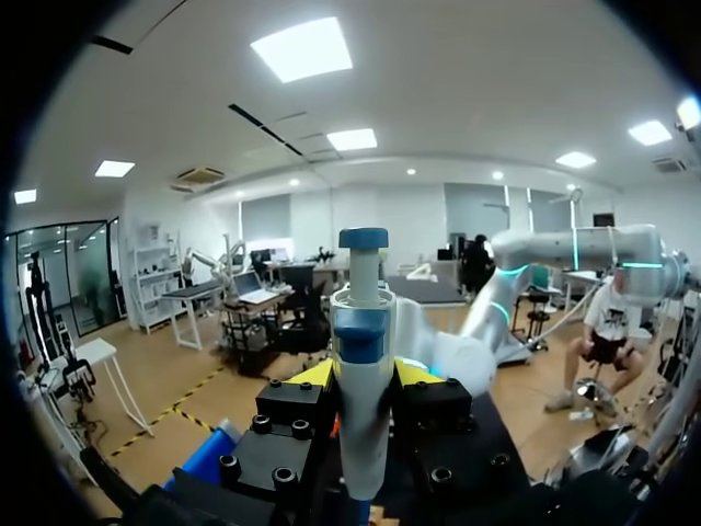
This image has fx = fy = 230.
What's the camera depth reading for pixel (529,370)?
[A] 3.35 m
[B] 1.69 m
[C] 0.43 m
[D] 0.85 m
B
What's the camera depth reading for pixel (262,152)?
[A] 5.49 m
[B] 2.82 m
B
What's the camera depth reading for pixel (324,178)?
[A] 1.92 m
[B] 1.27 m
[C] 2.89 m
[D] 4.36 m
D
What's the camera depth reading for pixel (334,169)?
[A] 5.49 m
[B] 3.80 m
B
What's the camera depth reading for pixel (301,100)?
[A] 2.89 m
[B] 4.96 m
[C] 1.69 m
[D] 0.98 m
C
